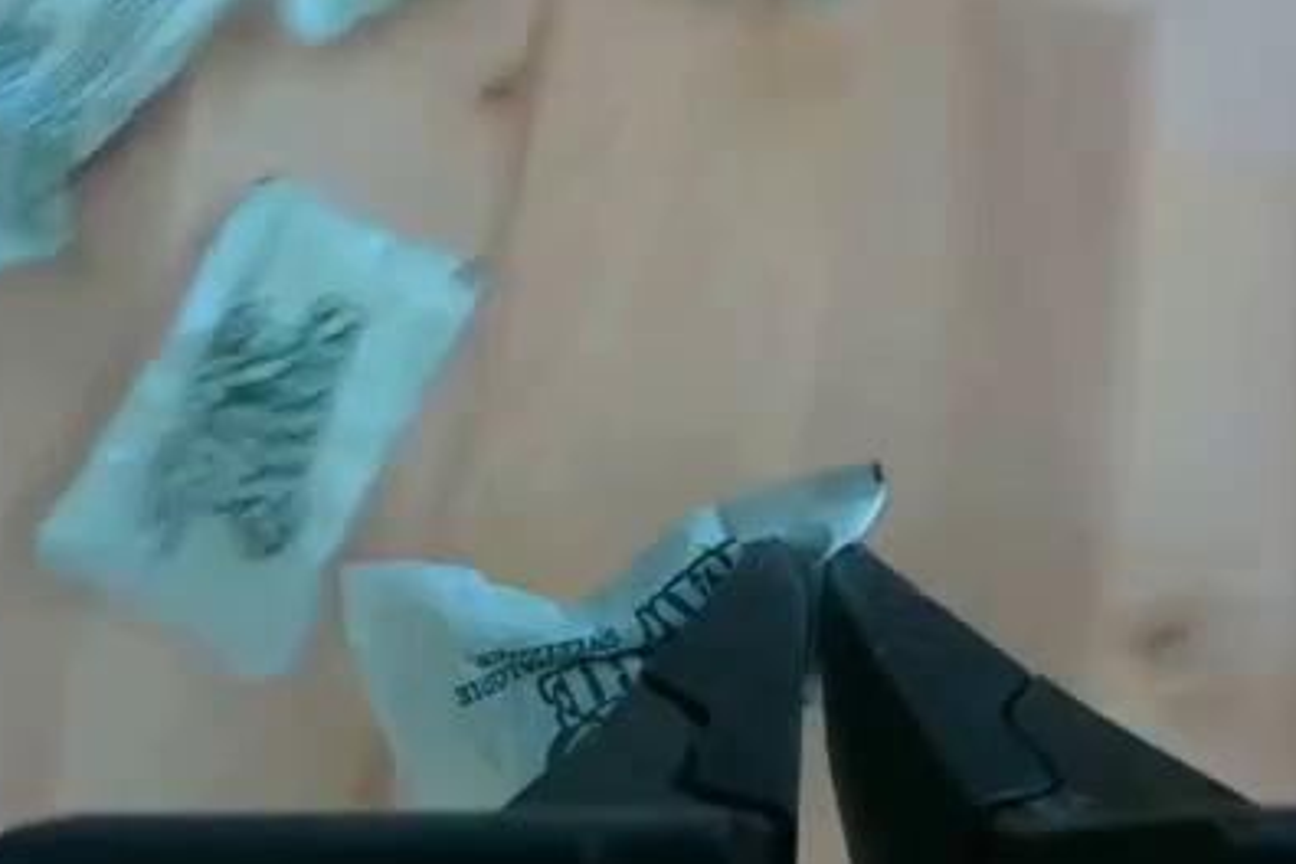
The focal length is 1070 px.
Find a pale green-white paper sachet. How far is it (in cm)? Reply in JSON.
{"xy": [194, 525], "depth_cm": 13.4}
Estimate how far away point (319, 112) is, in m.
0.143
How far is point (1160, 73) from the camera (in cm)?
15.8
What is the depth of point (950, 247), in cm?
15.1
